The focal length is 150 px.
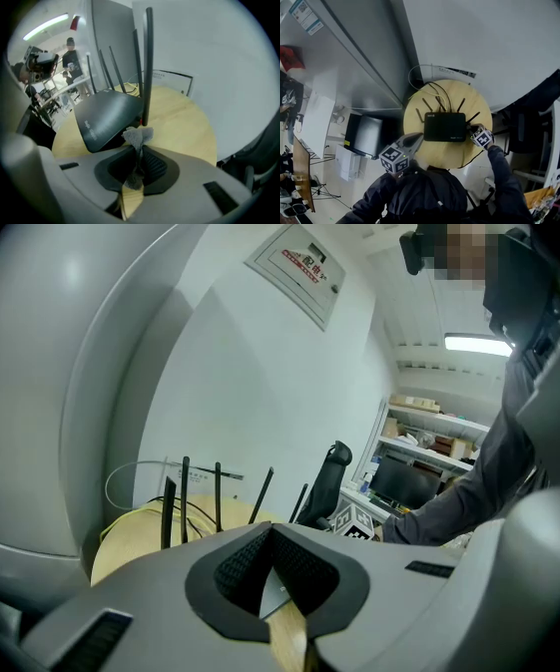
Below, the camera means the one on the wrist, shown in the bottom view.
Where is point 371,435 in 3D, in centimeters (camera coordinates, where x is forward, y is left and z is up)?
(181.8, -121.2, 15.7)

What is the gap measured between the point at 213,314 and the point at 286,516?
3.463ft

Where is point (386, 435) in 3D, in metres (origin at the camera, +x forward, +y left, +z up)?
(1.702, -1.349, 0.152)

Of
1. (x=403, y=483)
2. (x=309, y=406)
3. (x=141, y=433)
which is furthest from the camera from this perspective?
(x=403, y=483)

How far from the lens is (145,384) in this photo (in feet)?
1.11

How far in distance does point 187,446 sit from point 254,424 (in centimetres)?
26.4

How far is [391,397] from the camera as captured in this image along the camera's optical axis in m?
1.64

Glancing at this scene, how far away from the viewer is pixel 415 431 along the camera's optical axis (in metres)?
1.78

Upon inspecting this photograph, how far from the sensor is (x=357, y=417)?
1525 mm

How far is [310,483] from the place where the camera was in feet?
3.05

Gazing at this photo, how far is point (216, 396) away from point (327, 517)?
1305 mm

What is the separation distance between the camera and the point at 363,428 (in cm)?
167.4

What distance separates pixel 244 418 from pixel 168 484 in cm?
44.5

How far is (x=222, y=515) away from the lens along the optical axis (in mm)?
453

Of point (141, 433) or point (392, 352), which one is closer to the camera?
point (141, 433)

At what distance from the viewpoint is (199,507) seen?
43.3 cm

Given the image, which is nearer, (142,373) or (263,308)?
(142,373)

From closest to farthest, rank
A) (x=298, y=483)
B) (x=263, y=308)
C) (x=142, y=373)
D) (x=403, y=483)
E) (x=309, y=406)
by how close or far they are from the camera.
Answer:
(x=142, y=373)
(x=263, y=308)
(x=309, y=406)
(x=298, y=483)
(x=403, y=483)

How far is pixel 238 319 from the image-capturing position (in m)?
0.42

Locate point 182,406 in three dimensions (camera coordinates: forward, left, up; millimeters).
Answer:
(424, 315, 136)

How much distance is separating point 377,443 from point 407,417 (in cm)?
56.2

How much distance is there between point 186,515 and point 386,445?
2346 mm
